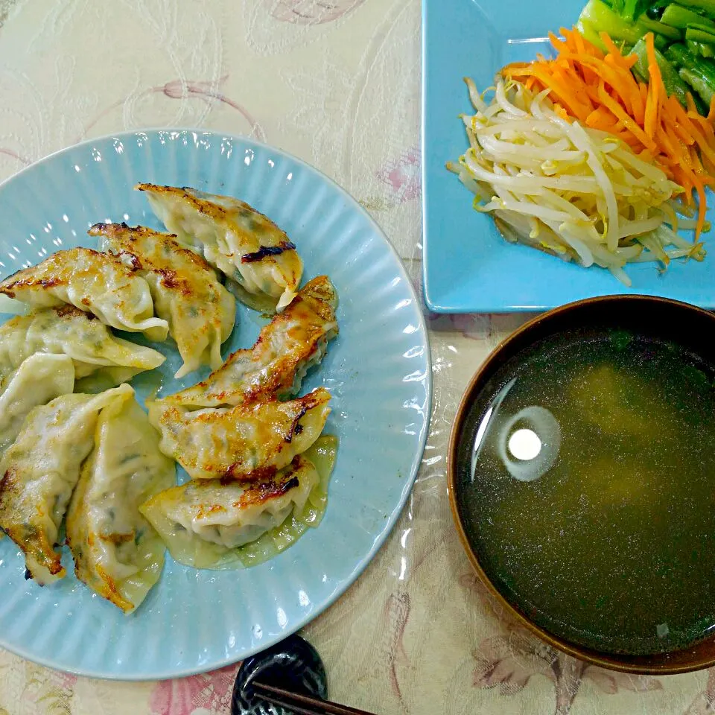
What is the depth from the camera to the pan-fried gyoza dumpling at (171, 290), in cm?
36.0
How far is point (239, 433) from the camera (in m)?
0.336
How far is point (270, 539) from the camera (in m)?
0.336
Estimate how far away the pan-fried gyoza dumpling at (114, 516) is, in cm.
34.0
